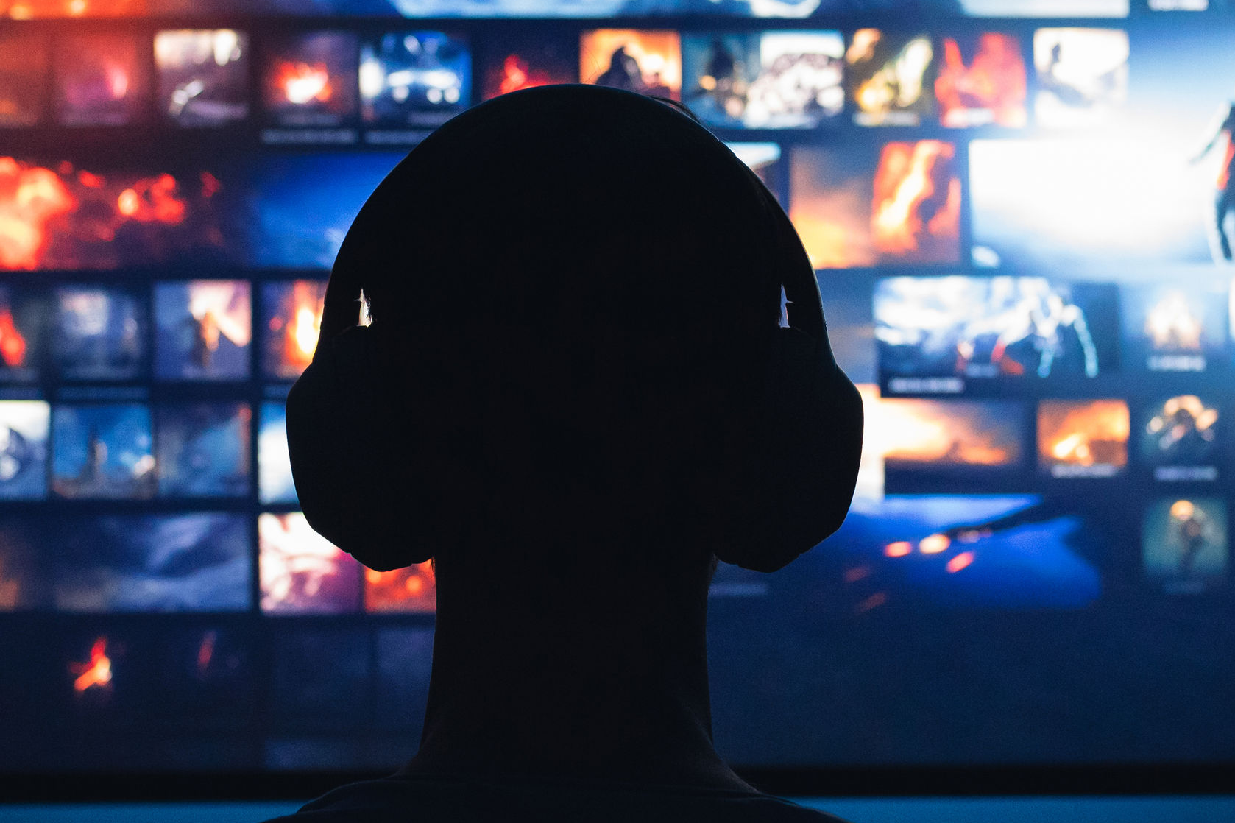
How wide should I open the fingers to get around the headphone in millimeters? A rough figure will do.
about 203 millimeters
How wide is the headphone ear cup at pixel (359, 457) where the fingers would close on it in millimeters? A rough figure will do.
about 47 millimeters
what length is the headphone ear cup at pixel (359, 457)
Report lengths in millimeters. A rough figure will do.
about 89 millimeters
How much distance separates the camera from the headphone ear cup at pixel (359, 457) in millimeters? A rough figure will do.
about 625 millimeters
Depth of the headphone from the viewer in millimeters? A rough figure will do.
about 611 millimeters
